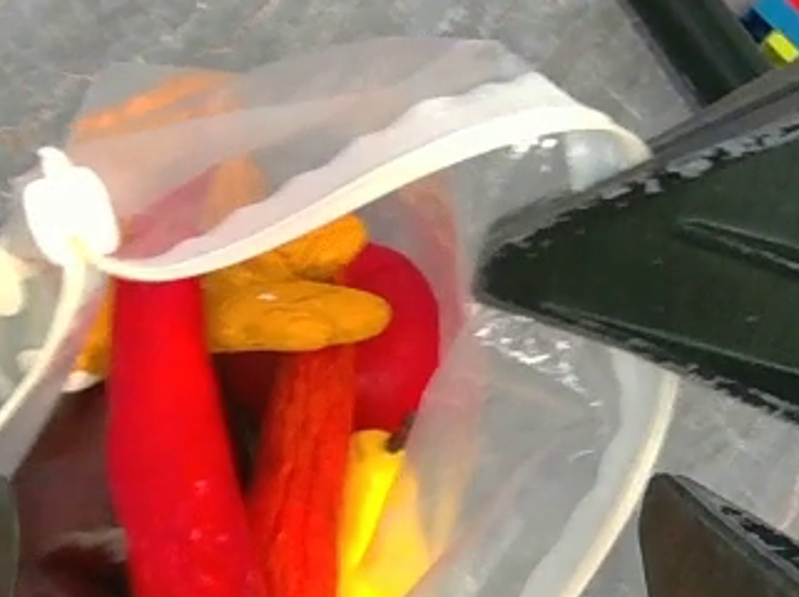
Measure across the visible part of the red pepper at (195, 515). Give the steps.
Physical size ≈ 2.9 cm
Opposite edges: (126, 530), (245, 506)
Apparent size = √((245 - 126)² + (530 - 506)²) = 121 px
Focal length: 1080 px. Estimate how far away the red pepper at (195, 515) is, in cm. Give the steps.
Depth = focal length · physical size / apparent size = 1080 · 2.9 / 121 = 25.9 cm
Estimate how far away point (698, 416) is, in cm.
46.0
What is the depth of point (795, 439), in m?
0.47
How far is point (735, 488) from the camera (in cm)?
45.5
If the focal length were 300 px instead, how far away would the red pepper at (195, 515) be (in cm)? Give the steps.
Depth = focal length · physical size / apparent size = 300 · 2.9 / 121 = 7.2 cm
